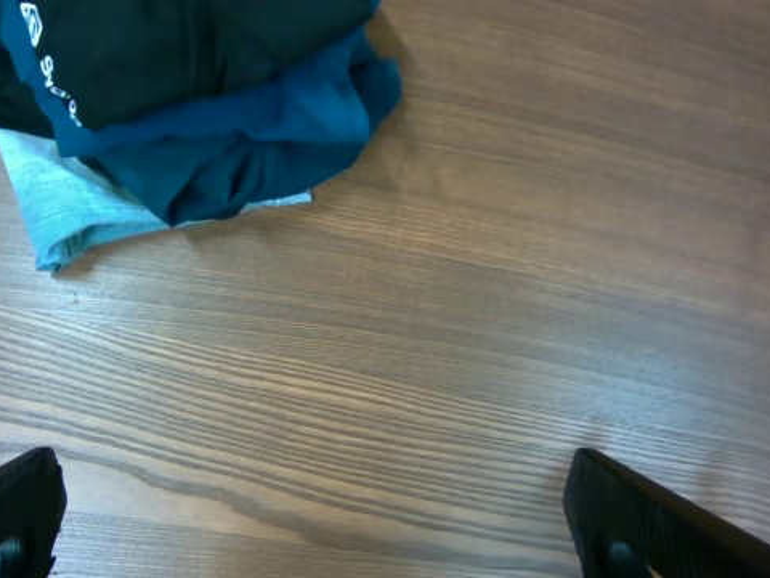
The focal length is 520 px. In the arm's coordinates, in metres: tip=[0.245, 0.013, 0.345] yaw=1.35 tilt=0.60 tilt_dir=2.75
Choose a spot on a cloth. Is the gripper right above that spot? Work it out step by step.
Cloth: pixel (81, 214)
Going straight down, the gripper lands at: (269, 385)
Error right in the image ≈ -0.147 m
Error up in the image ≈ 0.131 m
Image right, in the arm's axes = (cos(yaw), sin(yaw)) = (cos(1.35), sin(1.35)) = (0.219, 0.976)
Image up, in the arm's axes = (-sin(yaw), cos(yaw)) = (-0.976, 0.219)
Move = error right × image right + error up × image up = -0.147 × (0.219, 0.976) + 0.131 × (-0.976, 0.219) = (-0.160, -0.115) m
Goal = tip + move = (0.245, 0.013) + (-0.160, -0.115) = (0.085, -0.102) m
Distance to move = √((-0.160)² + (-0.115)²) = 0.197 m
Lined up (within 0.02 m)? 0.197 ≥ 0.02, so no
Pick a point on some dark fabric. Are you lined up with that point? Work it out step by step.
Dark fabric: pixel (145, 55)
Going straight down, the gripper lands at: (269, 385)
Error right in the image ≈ -0.080 m
Error up in the image ≈ 0.198 m
Image right, in the arm's axes = (cos(yaw), sin(yaw)) = (cos(1.35), sin(1.35)) = (0.219, 0.976)
Image up, in the arm's axes = (-sin(yaw), cos(yaw)) = (-0.976, 0.219)
Move = error right × image right + error up × image up = -0.080 × (0.219, 0.976) + 0.198 × (-0.976, 0.219) = (-0.211, -0.035) m
Goal = tip + move = (0.245, 0.013) + (-0.211, -0.035) = (0.034, -0.022) m
Distance to move = √((-0.211)² + (-0.035)²) = 0.214 m
Lined up (within 0.02 m)? 0.214 ≥ 0.02, so no
